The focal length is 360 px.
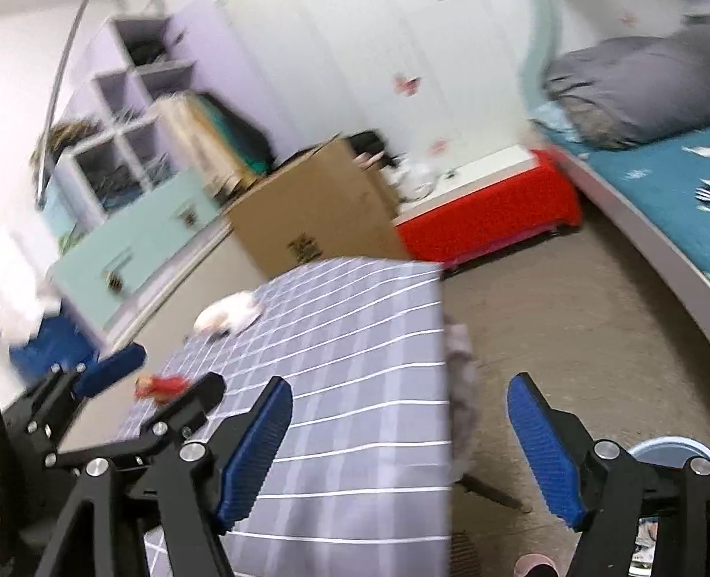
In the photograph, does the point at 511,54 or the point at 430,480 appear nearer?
the point at 430,480

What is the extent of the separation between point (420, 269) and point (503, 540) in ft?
2.344

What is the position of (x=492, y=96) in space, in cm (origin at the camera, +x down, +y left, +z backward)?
(-91.7, -62.4, -143.0)

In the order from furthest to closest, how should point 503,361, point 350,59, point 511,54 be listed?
point 350,59, point 511,54, point 503,361

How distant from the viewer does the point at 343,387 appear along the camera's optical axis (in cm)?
28.6

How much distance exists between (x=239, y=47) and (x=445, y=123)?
3.688 feet

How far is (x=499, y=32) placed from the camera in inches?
48.87

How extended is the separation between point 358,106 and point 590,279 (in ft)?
4.295

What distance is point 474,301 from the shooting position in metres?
1.422

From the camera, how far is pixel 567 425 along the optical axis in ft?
0.254

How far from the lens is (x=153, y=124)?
3.955 ft

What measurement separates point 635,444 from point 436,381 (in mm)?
768

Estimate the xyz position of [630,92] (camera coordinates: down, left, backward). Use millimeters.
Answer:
(-639, -851, -758)

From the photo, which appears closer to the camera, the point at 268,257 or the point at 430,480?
the point at 430,480

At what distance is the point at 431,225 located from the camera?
1490 millimetres

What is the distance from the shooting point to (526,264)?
4.634ft

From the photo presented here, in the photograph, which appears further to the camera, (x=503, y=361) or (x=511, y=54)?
(x=511, y=54)

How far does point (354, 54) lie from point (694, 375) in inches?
72.32

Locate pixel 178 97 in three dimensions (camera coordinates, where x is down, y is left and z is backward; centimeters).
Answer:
(-81.5, 79.7, -126.8)

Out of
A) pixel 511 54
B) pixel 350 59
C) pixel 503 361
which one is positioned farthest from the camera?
pixel 350 59

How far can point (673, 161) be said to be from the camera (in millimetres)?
669

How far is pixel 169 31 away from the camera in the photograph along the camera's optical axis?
1381 mm

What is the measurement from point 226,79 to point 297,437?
184.6cm
